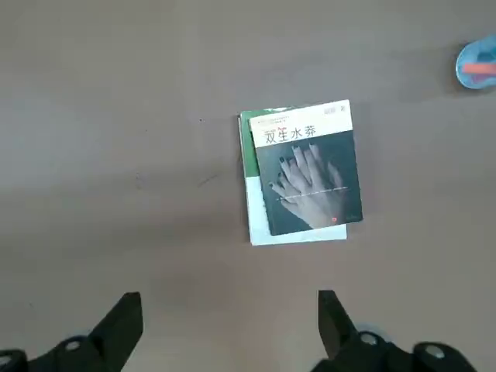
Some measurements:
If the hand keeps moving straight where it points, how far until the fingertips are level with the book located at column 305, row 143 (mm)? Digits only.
360
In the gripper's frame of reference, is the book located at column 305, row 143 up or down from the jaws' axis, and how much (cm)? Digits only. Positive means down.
-9
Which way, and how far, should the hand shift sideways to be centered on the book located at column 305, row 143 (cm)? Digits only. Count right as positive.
+10
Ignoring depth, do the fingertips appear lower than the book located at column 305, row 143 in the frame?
yes
